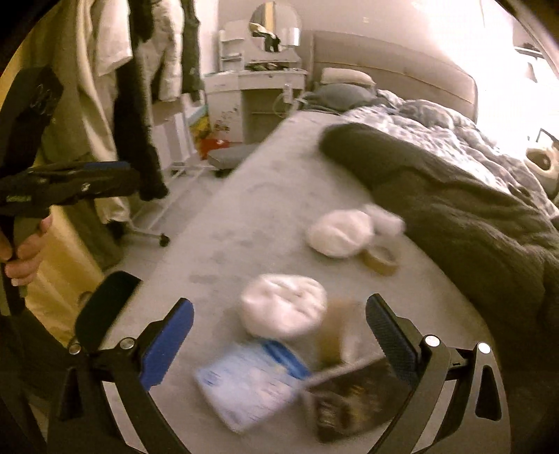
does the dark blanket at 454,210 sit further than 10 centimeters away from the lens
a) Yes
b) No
a)
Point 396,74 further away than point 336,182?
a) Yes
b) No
a)
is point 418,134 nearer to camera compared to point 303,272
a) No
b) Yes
a)
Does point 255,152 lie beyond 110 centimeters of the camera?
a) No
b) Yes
a)
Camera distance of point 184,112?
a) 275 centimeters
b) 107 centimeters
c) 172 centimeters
b)
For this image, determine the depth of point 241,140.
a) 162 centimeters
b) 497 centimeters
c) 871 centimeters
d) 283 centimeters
a)
